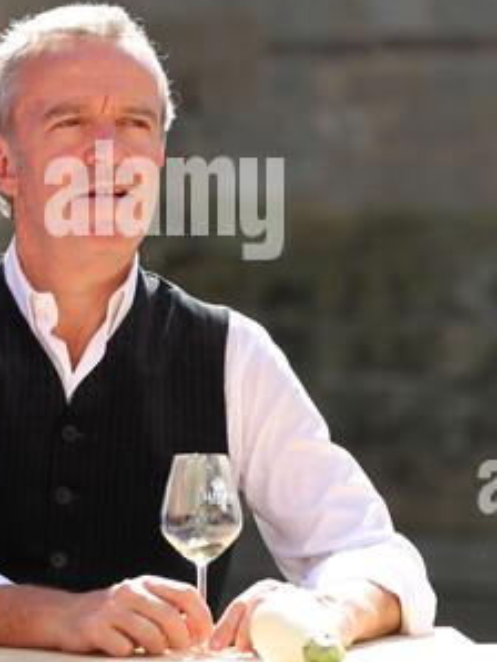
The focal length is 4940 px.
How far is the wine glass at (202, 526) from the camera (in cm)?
507.4
